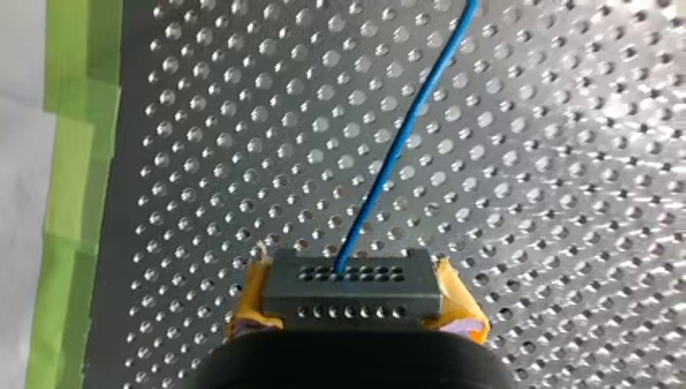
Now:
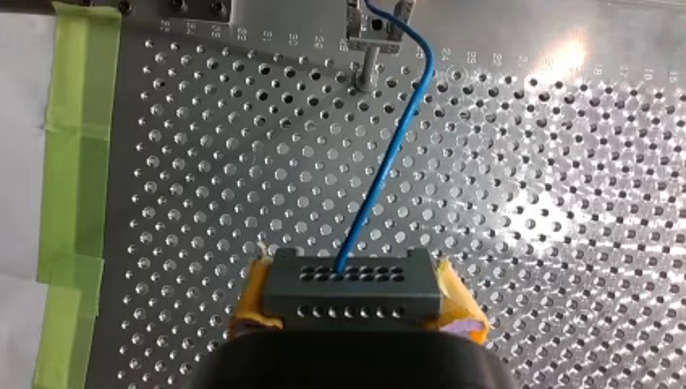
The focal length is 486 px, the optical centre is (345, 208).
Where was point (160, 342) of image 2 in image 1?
[186, 196]
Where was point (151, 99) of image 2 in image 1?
out of view
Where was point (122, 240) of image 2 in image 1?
[140, 67]
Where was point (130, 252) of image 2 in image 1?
[150, 83]
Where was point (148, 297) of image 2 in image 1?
[171, 141]
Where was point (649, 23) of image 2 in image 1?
out of view
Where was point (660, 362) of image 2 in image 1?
out of view
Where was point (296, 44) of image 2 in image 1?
out of view
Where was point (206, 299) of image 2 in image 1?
[239, 148]
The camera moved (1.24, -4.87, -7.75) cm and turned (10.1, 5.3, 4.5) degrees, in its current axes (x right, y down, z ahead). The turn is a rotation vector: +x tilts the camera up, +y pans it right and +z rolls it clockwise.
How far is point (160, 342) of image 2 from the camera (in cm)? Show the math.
Match in image 1: (186, 196)
Lens distortion: small
Without the rotation = (186, 196) rotated by (-10.1, -5.3, -4.5) degrees = (135, 298)
Shift in y = 298 - 342 = -44 px
Pixels from centre = 298 - 208 = 90 px
Depth = (focal length × move down - pixels from centre × move ahead) / shift = (486 × (-4.87) - 90 × (-7.75)) / (-44) = (-2366.82 - (-697.5)) / (-44) = -1669.32 / (-44) = 37.9 cm
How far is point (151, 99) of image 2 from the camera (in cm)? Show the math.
Match in image 1: out of view, so can't triangulate
Estimated depth ≈ 38.2 cm
